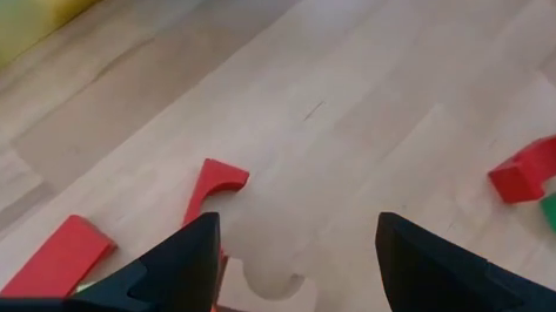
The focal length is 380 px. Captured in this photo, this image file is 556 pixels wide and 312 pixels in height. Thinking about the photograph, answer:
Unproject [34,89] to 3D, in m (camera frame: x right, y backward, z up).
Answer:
(-0.166, -0.249, 0.045)

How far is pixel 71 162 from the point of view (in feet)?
0.80

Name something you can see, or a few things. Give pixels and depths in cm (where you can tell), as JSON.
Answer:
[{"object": "red bar", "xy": [55, 263], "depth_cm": 20.1}, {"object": "tan arch", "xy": [267, 292]}, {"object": "red arch", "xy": [214, 181], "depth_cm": 23.6}]

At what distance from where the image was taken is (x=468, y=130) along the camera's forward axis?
0.33 metres

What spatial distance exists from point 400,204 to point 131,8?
9.97 inches

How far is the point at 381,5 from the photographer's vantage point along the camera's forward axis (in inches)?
13.38

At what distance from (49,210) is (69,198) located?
14mm

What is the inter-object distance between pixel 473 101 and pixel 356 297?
198 mm

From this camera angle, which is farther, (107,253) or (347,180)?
(347,180)

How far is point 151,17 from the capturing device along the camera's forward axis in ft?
0.93

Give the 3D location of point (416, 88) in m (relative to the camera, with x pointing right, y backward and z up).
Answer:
(0.115, -0.328, 0.056)

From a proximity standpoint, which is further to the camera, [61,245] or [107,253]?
[107,253]

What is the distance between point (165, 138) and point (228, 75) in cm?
6.9

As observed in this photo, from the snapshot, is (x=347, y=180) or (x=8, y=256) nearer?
(x=8, y=256)

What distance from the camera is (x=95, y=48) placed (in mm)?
267

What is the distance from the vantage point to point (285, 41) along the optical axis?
307 millimetres

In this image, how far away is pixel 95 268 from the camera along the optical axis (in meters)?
0.23

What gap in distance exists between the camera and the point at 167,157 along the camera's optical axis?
10.28 inches
